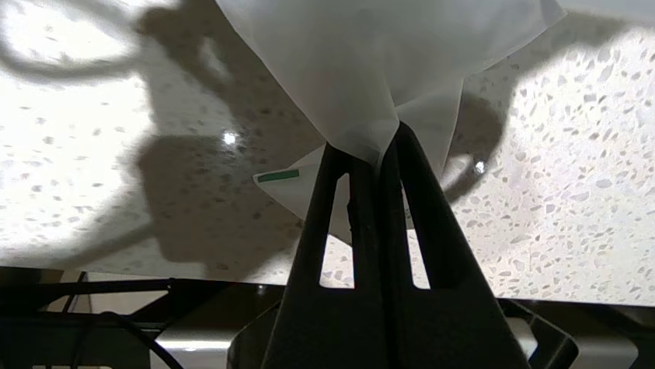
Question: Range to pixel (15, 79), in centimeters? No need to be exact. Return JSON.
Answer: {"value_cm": 15}

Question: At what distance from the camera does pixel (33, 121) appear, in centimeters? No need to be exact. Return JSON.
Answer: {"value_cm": 16}

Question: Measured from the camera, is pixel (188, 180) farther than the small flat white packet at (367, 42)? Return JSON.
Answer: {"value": true}

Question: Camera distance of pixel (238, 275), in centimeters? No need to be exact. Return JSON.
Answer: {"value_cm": 21}

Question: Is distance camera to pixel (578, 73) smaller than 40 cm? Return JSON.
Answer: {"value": true}

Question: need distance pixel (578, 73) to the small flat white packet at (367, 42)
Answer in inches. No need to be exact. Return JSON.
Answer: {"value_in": 4}

